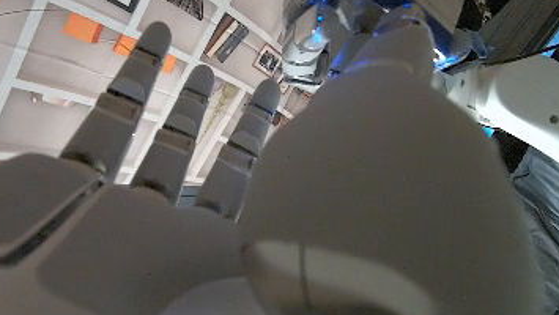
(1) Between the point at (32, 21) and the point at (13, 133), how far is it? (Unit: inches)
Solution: 8.4
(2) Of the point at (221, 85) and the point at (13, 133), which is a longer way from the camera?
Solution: point at (221, 85)
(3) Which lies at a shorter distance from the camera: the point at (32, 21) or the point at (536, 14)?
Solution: point at (32, 21)
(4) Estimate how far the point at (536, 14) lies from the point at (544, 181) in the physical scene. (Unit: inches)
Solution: 26.2
